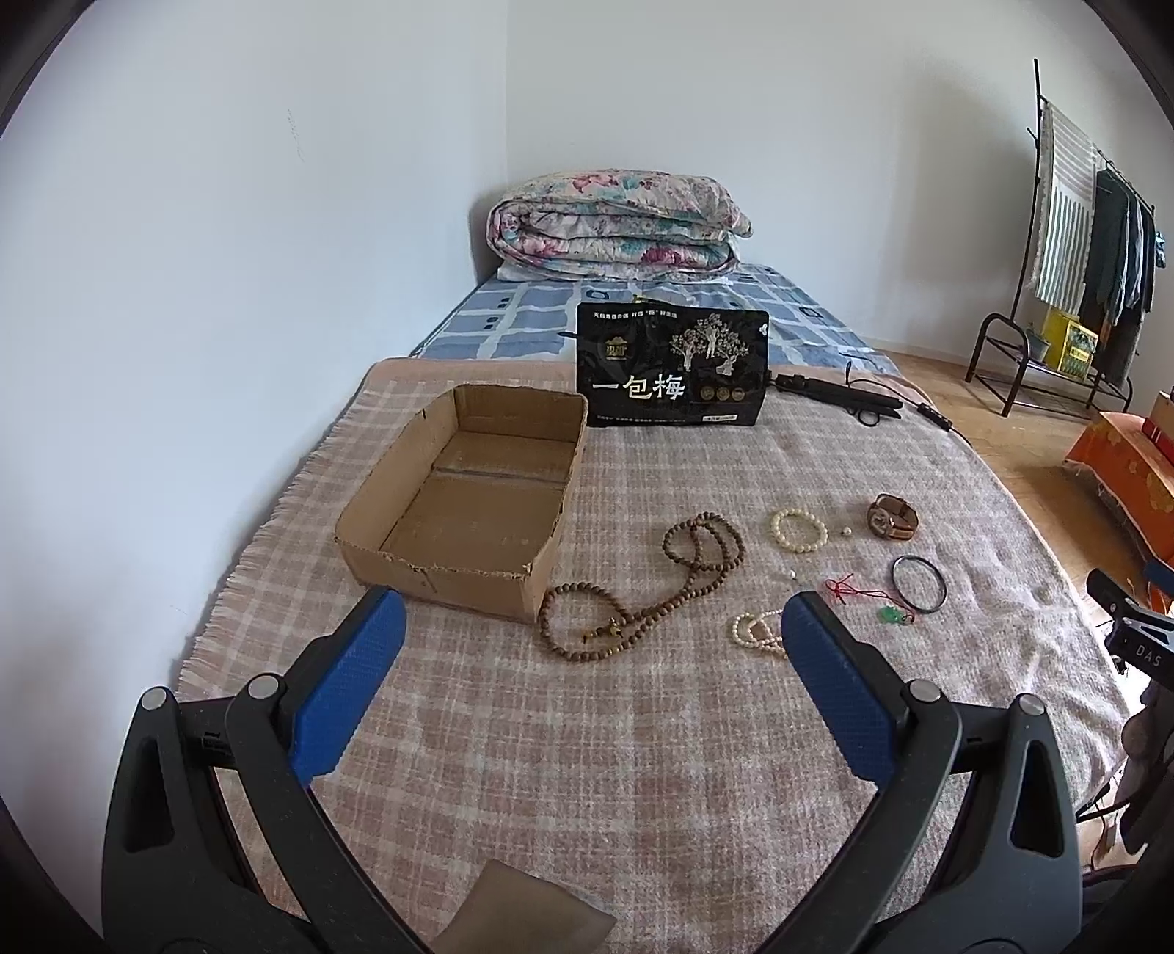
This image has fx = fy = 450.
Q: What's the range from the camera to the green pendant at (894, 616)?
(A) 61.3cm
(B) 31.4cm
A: B
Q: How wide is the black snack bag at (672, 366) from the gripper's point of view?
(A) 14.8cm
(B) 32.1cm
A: A
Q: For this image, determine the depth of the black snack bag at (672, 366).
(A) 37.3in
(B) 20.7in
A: B
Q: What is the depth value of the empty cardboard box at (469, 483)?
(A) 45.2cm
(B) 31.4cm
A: A
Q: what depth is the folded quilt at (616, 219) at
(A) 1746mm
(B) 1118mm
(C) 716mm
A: B
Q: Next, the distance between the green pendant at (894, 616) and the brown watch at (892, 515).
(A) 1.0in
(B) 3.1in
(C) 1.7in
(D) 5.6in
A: D
